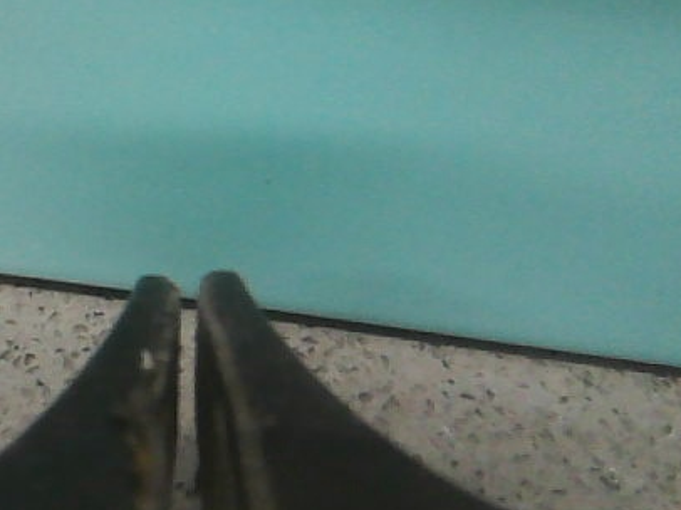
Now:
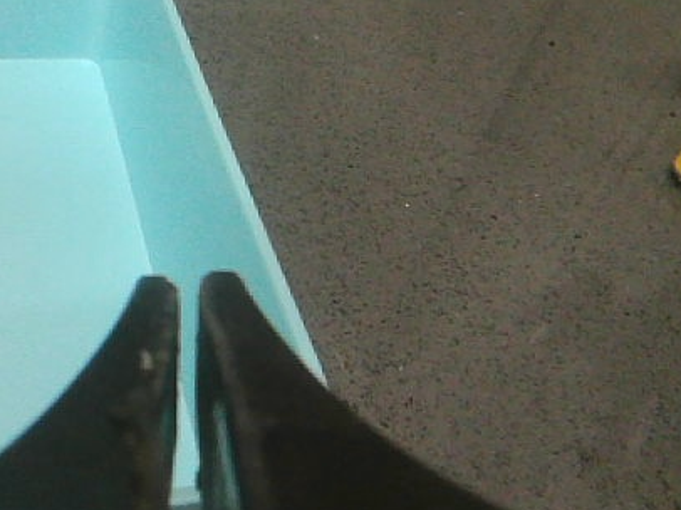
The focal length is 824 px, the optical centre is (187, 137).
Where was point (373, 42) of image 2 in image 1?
out of view
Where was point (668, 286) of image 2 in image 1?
out of view
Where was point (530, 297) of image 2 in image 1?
out of view
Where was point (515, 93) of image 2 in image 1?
out of view
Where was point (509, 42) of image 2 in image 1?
out of view
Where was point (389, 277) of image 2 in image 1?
out of view
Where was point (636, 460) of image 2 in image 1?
out of view
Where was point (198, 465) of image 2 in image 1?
moved
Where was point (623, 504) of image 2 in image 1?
out of view
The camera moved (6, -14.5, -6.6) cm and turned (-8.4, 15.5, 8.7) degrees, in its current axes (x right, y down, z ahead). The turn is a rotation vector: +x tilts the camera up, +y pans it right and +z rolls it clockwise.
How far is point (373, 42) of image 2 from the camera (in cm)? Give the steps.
Match in image 1: out of view, so can't triangulate
Depth by eye ≈ 55.4 cm
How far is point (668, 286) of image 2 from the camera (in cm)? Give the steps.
Match in image 1: out of view, so can't triangulate
Depth by eye ≈ 42.5 cm
